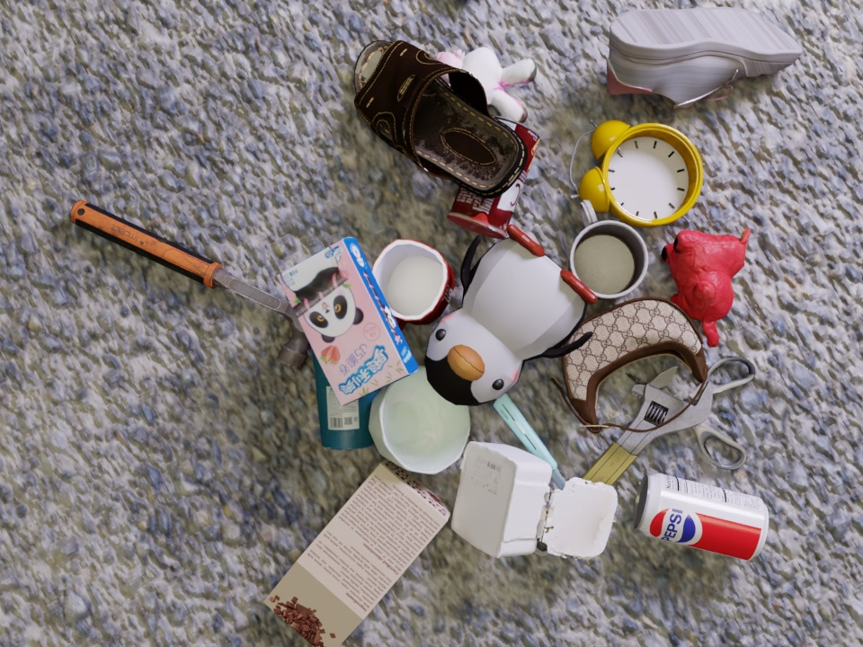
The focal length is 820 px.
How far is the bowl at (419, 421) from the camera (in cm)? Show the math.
Edges: (380, 391), (457, 461)
True span across the view ≈ 11.5 cm
Apparent span = sqrt((457 - 380)^2 + (461 - 391)^2) = 104 px
Distance = focal length * true span / apparent span = 820 * 11.5 / 104 = 90.7 cm
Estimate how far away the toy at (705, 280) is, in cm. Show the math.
Edges: (747, 227), (711, 347)
True span across the view ≈ 13.8 cm
Apparent span = sqrt((747 - 711)^2 + (347 - 227)^2) = 125 px
Distance = focal length * true span / apparent span = 820 * 13.8 / 125 = 90.5 cm
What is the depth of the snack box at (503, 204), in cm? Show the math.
Edges: (511, 121), (475, 233)
True span across the view ≈ 13.1 cm
Apparent span = sqrt((511 - 475)^2 + (233 - 121)^2) = 118 px
Distance = focal length * true span / apparent span = 820 * 13.1 / 118 = 91.0 cm
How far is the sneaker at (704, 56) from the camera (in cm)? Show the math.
Edges: (608, 54), (801, 54)
True span across the view ≈ 21.7 cm
Apparent span = 801 - 608 = 193 px
Distance = focal length * true span / apparent span = 820 * 21.7 / 193 = 92.2 cm
